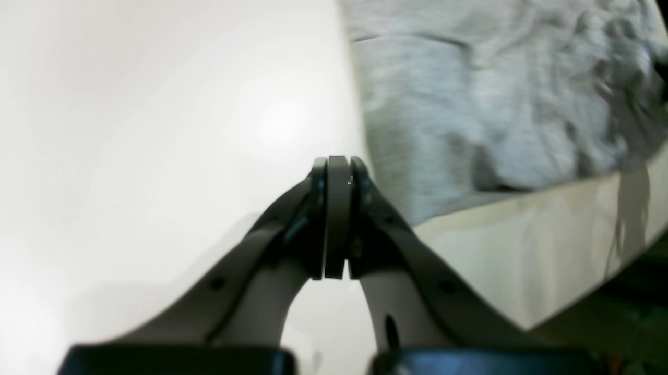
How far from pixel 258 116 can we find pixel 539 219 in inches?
10.06

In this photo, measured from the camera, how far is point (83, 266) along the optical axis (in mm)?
147

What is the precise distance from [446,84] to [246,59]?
0.506 ft

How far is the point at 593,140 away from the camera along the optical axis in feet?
0.92

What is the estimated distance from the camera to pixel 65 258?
0.475ft

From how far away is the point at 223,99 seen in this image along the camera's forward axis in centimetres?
16.9

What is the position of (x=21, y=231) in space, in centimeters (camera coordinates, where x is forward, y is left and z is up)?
(13.9, 16.0, -2.1)

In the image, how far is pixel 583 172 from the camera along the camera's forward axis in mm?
274

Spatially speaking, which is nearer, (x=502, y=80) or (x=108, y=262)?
(x=108, y=262)

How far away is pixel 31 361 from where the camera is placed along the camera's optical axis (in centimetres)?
14.0

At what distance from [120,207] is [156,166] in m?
0.03

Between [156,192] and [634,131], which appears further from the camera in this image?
[634,131]

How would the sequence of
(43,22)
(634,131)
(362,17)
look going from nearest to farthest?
(43,22) → (362,17) → (634,131)

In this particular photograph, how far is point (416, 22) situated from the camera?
218mm

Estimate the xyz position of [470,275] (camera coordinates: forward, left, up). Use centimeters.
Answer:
(22.9, -10.6, -6.9)

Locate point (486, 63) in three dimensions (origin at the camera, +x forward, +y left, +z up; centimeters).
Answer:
(24.8, -12.9, 11.2)

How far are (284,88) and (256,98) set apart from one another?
1.9 cm

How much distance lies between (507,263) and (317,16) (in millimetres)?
245

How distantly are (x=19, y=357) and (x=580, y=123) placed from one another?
0.45 meters

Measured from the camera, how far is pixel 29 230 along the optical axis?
0.14 m

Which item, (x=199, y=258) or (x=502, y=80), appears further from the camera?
(x=502, y=80)

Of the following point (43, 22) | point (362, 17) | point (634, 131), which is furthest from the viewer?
point (634, 131)

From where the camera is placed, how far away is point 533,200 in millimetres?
254
